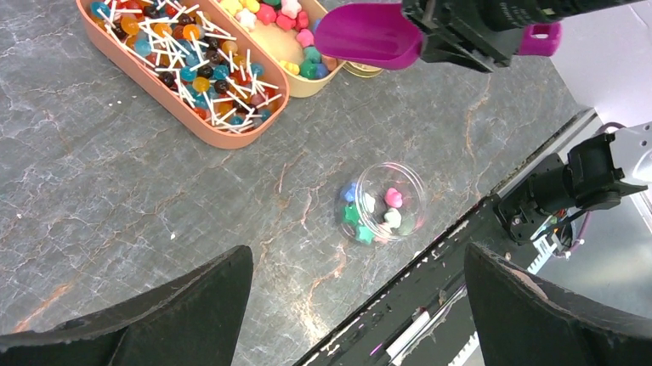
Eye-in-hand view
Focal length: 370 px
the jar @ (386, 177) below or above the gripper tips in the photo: above
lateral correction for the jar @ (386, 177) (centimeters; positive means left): -3.4
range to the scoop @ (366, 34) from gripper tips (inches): 11.1
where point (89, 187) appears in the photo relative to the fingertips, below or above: above
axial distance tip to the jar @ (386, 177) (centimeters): 23.1
